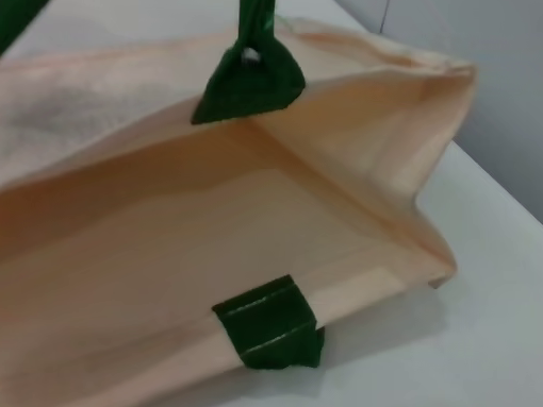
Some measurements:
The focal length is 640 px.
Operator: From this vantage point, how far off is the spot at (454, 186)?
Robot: 369 millimetres.
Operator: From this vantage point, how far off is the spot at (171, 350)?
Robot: 274 millimetres.
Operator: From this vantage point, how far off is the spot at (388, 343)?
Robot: 287 millimetres.
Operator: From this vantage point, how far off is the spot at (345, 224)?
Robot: 332 millimetres.
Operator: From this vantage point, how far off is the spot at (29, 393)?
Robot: 257 millimetres.
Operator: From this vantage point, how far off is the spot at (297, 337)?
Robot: 280 millimetres.
